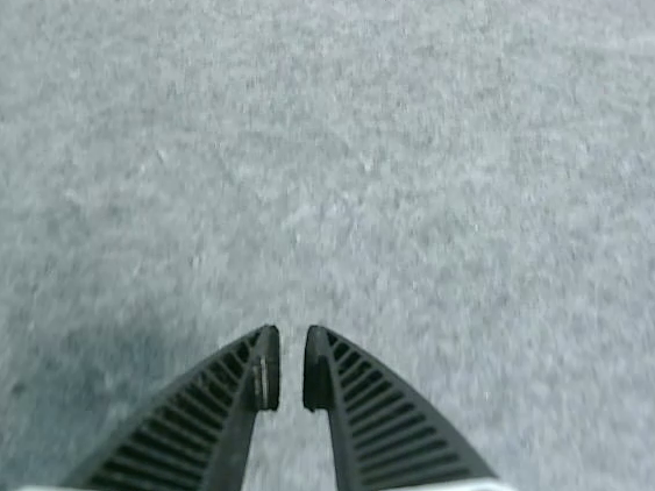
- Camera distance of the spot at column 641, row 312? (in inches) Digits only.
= 9.4
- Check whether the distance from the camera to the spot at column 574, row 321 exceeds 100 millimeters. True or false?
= true
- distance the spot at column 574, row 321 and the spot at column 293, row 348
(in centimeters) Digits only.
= 12.8
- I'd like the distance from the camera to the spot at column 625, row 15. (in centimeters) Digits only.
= 33.6
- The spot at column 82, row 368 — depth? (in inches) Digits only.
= 9.0
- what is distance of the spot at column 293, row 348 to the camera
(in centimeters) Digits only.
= 23.2
